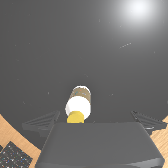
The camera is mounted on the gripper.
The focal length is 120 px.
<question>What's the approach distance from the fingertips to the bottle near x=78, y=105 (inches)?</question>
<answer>around 2.3 inches</answer>
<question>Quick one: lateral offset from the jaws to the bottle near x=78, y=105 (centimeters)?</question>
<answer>2.8 centimeters left</answer>
